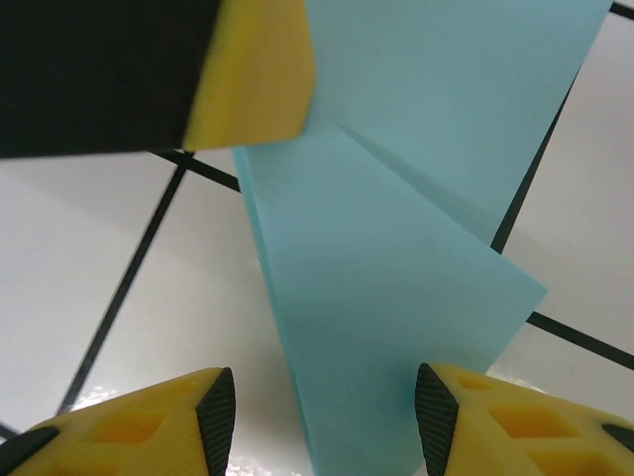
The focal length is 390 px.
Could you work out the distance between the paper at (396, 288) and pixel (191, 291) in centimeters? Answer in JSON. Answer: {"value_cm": 6.3}
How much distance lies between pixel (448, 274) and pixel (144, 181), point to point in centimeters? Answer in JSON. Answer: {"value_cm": 9.9}
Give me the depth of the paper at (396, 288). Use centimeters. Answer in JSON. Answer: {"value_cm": 11.5}
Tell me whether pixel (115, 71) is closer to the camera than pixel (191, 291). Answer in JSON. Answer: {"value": true}
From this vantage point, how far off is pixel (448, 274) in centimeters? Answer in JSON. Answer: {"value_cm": 11.5}
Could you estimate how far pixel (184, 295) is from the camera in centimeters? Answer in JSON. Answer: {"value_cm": 12.1}
